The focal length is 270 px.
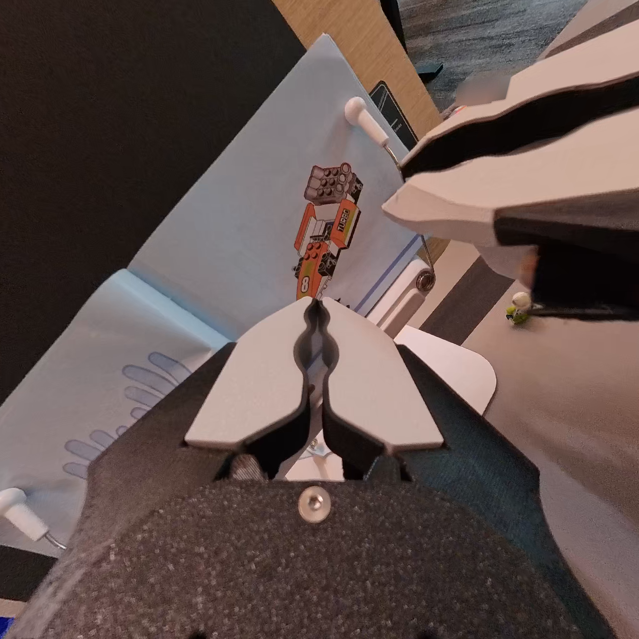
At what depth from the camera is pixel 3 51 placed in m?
0.084

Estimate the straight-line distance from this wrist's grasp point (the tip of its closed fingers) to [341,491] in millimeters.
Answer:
102

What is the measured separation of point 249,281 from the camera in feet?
0.407

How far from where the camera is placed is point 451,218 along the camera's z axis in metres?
0.092

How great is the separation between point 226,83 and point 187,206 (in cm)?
5.0

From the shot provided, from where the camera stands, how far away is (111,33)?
91 mm

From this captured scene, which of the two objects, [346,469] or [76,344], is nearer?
[76,344]

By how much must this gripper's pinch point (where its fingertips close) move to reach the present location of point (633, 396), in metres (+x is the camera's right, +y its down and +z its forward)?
(0.245, 0.069, 0.065)

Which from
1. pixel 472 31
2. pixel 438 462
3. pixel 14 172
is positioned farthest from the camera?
pixel 472 31

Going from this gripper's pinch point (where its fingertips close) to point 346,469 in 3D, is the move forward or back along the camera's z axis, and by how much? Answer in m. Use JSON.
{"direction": "forward", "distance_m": 0.137}

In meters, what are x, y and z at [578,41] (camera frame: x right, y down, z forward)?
(0.086, -0.093, 0.090)

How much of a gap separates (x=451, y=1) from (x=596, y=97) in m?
3.071

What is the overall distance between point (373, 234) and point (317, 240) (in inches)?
1.24

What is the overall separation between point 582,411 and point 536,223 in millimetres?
237

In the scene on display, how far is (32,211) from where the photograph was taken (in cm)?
9.5

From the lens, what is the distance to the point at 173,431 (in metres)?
0.065

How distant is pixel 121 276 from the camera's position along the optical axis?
0.346 ft

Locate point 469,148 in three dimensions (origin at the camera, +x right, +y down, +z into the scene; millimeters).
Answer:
(61, -70, 110)

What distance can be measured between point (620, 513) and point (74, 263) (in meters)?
0.353

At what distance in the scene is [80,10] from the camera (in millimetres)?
88

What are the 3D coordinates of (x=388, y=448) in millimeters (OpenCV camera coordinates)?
(16, 30, 63)

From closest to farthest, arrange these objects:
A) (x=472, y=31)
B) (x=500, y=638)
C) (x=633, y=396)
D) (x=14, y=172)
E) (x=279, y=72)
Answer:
(x=500, y=638)
(x=14, y=172)
(x=279, y=72)
(x=633, y=396)
(x=472, y=31)

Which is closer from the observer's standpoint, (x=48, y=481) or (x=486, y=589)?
(x=486, y=589)

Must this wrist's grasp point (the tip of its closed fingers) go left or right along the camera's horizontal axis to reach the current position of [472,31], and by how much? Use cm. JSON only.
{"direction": "right", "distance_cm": 96.2}

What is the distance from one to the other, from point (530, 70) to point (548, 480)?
0.267 meters

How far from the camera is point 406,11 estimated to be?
7.387ft

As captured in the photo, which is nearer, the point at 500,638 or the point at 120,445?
the point at 500,638
